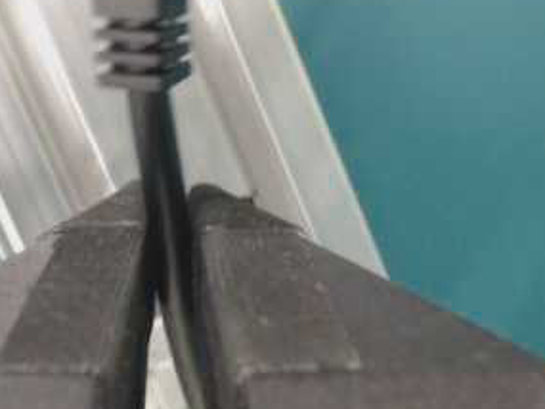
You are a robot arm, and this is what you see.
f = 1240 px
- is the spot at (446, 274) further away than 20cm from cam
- yep
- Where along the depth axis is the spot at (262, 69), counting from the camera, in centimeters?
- 21.4cm
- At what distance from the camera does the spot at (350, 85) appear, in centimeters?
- 25.1cm
